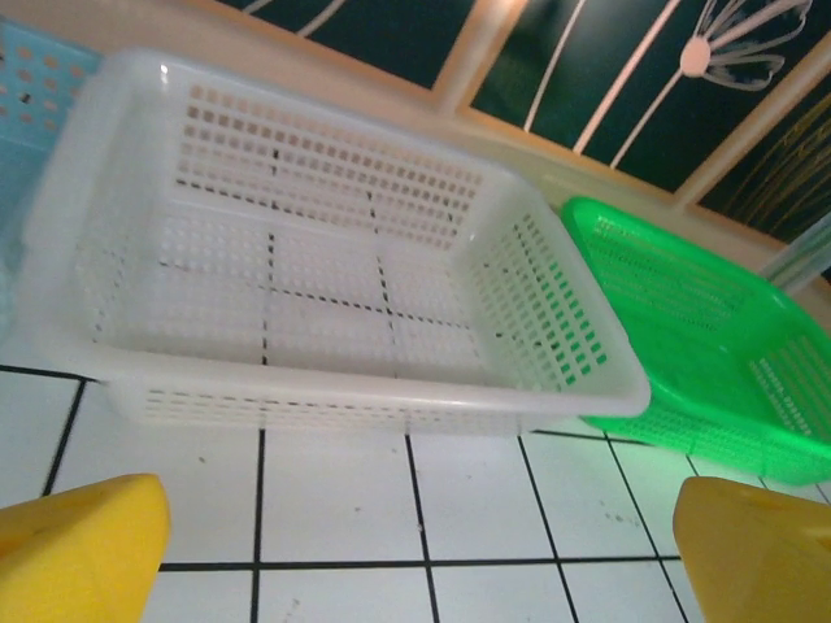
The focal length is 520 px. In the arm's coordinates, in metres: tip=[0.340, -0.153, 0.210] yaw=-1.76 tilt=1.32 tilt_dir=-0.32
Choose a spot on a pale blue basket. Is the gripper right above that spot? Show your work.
Pale blue basket: pixel (44, 70)
Going straight down, the gripper lands: below the picture
Offset right in the picture ≈ -0.215 m
Offset up in the picture ≈ 0.313 m
Picture right, in the arm's axes = (cos(yaw), sin(yaw)) = (cos(-1.76), sin(-1.76)) = (-0.188, -0.982)
Picture up, in the arm's axes = (-sin(yaw), cos(yaw)) = (0.982, -0.188)
Move = offset right * picture right + offset up * picture up = -0.215 * (-0.188, -0.982) + 0.313 * (0.982, -0.188) = (0.348, 0.152) m
Target = tip + move = (0.340, -0.153) + (0.348, 0.152) = (0.688, -0.001) m
Distance to move = sqrt(0.348^2 + 0.152^2) = 0.380 m
Lined up (within 0.02 m)? 0.380 >= 0.02, so no
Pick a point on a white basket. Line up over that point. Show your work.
White basket: pixel (257, 256)
Going straight down, the gripper lands: below the picture
Offset right in the picture ≈ -0.045 m
Offset up in the picture ≈ 0.279 m
Picture right, in the arm's axes = (cos(yaw), sin(yaw)) = (cos(-1.76), sin(-1.76)) = (-0.188, -0.982)
Picture up, in the arm's axes = (-sin(yaw), cos(yaw)) = (0.982, -0.188)
Move = offset right * picture right + offset up * picture up = -0.045 * (-0.188, -0.982) + 0.279 * (0.982, -0.188) = (0.282, -0.008) m
Target = tip + move = (0.340, -0.153) + (0.282, -0.008) = (0.622, -0.161) m
Distance to move = sqrt(0.282^2 + (-0.008)^2) = 0.282 m
Lined up before moving (within 0.02 m)? 0.282 >= 0.02, so no
